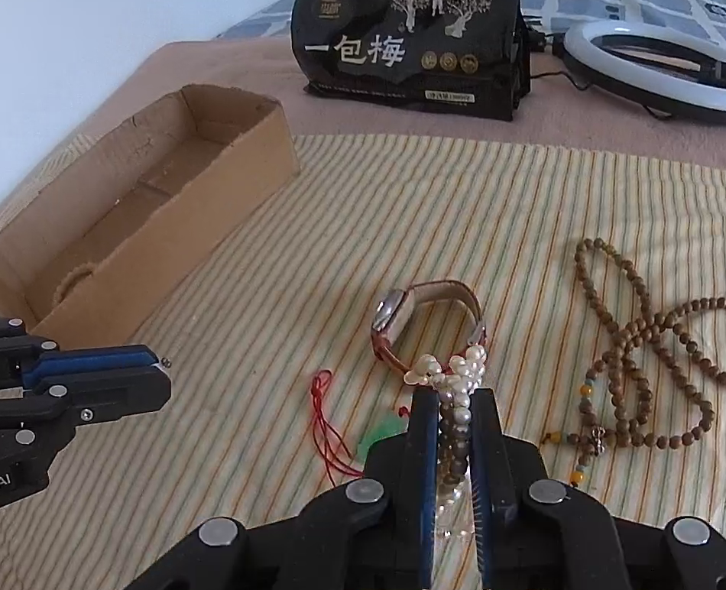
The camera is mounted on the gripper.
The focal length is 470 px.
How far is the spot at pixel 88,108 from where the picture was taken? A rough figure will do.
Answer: 61 cm
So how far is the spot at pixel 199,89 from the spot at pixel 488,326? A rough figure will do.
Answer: 35 cm
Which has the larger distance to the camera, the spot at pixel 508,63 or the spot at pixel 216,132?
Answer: the spot at pixel 216,132
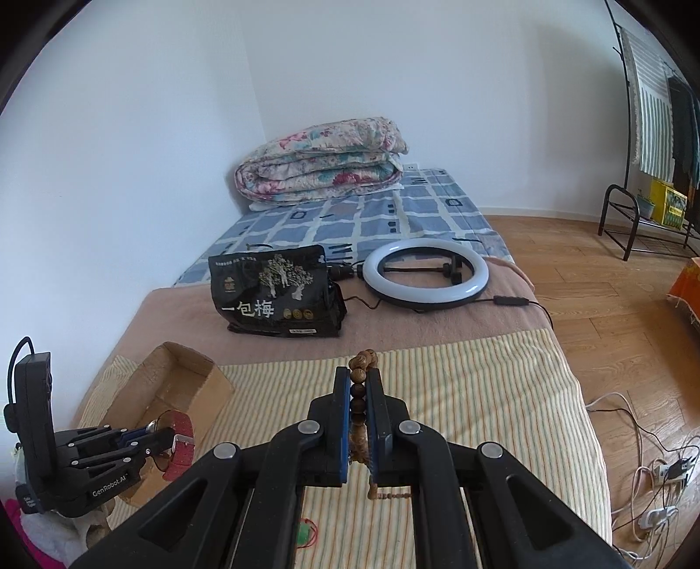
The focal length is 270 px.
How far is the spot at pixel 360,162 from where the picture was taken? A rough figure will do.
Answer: 98 cm
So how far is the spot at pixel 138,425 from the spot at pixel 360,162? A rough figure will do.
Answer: 110 cm
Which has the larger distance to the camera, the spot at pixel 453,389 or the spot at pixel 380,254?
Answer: the spot at pixel 380,254
